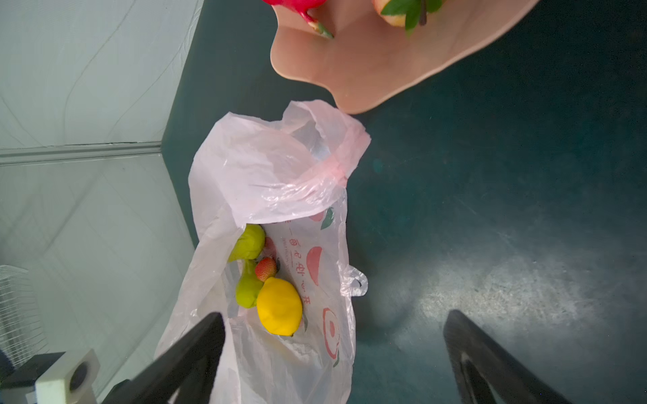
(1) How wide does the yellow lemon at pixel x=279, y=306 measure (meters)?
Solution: Around 0.075 m, I'd say.
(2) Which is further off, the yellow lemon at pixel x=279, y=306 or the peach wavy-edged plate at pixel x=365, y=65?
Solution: Probably the yellow lemon.
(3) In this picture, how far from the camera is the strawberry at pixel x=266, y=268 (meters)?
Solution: I'd estimate 0.396 m.
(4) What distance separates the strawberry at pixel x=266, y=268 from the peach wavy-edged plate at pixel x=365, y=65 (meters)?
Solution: roughly 0.333 m
